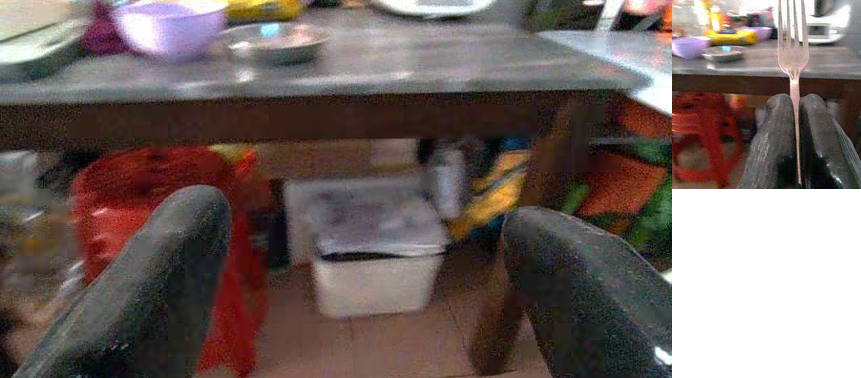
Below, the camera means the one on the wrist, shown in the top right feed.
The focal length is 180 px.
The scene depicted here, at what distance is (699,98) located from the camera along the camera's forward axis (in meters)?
0.942

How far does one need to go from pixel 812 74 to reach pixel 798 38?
0.390 metres

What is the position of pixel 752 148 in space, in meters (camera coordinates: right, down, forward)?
(-0.005, 0.019, 0.064)

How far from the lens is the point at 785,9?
130 mm

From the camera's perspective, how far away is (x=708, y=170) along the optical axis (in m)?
0.909

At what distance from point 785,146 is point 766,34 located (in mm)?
963

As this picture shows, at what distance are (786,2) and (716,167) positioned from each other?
93.8 centimetres

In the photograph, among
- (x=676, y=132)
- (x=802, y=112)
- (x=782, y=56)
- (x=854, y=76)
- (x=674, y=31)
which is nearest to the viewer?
(x=802, y=112)

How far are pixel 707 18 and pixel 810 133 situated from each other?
1189mm

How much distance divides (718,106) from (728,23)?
0.456 metres

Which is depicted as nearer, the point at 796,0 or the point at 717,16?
the point at 796,0

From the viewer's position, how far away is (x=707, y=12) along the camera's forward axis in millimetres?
1044

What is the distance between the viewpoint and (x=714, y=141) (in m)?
0.887

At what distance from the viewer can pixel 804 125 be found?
2.91 inches

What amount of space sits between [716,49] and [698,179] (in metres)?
0.673

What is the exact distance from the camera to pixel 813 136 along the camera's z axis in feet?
0.205

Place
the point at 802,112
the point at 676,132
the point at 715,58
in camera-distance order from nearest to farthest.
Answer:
the point at 802,112 < the point at 715,58 < the point at 676,132

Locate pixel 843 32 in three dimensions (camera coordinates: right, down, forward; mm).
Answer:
(354, -285, 783)

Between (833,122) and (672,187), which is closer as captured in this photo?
(833,122)

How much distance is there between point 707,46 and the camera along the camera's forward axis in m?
0.676

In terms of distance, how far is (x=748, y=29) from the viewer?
100.1 cm

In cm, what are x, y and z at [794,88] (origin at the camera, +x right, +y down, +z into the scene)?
(1.8, -0.4, 11.1)

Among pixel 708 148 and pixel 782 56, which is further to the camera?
pixel 708 148
